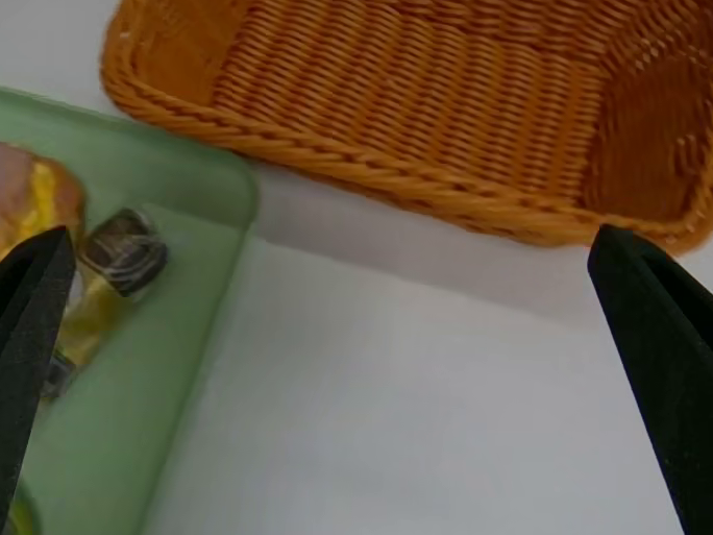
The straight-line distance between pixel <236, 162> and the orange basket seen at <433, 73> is 0.131 m.
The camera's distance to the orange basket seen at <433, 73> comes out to 0.416 m.
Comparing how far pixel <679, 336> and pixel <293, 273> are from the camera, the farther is pixel <293, 273>.
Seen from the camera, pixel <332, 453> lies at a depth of 0.343 m.
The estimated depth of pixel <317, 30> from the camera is 0.418 m.
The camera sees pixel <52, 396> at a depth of 0.325 m.
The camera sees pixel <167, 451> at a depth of 0.330 m.
